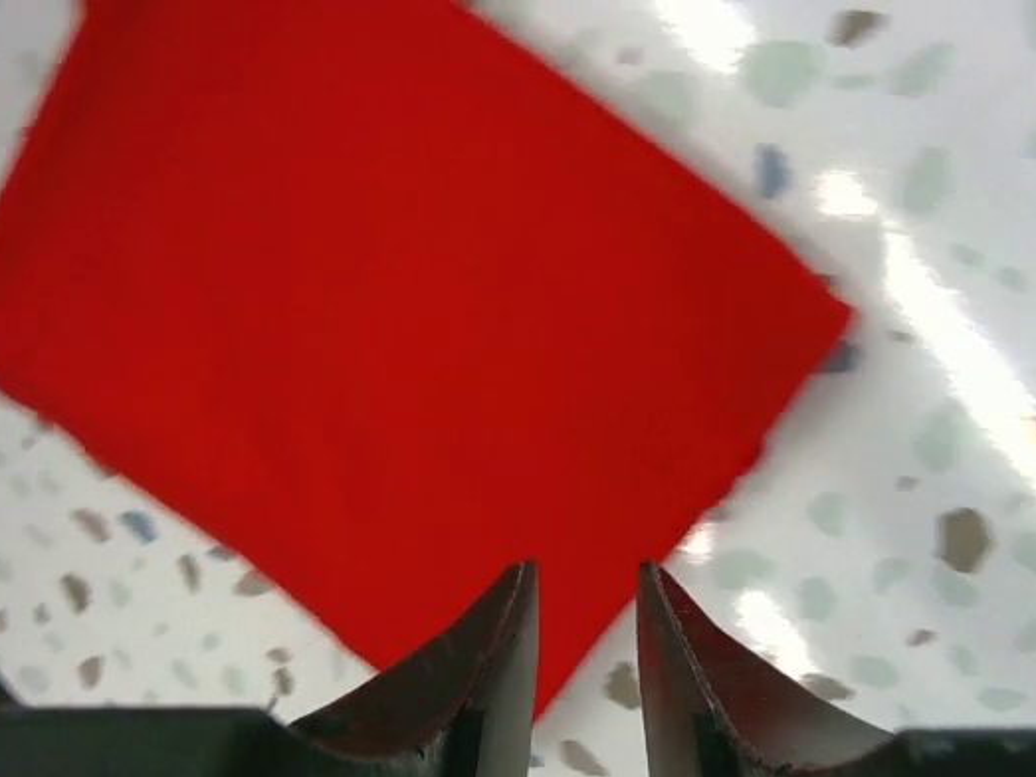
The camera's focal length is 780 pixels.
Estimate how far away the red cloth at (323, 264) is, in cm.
27.7
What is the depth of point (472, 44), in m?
0.24
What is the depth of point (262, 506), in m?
0.29
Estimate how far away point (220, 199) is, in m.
0.27
